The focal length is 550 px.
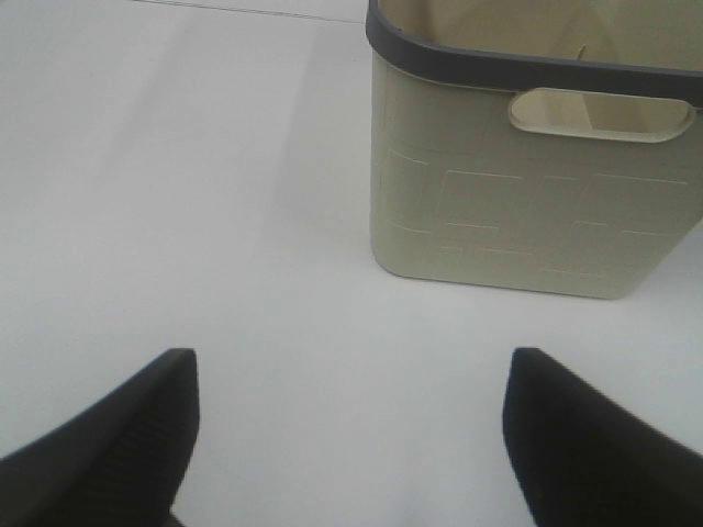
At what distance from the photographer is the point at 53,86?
1.784 ft

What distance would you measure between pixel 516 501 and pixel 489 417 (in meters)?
0.050

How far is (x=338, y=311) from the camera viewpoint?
1.320ft

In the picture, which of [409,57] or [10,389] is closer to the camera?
[409,57]

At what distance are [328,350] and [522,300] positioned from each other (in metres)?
0.151

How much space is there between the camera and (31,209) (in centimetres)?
44.7

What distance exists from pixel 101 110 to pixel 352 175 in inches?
9.80

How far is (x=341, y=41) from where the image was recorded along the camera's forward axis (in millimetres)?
616

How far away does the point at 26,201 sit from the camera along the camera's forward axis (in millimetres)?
452

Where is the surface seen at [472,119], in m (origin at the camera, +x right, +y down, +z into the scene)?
(0.064, -0.067, 0.293)

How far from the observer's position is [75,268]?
16.30 inches

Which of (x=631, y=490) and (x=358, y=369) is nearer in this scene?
(x=631, y=490)

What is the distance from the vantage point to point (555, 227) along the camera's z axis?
0.354 metres

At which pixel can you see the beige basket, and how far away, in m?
(527, 220), 0.351 m

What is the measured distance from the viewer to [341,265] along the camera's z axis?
0.428 m

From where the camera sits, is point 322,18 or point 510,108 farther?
point 322,18

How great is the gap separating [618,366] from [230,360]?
0.880 ft

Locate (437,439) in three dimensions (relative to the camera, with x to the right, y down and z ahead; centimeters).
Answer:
(5.4, 12.3, 34.7)
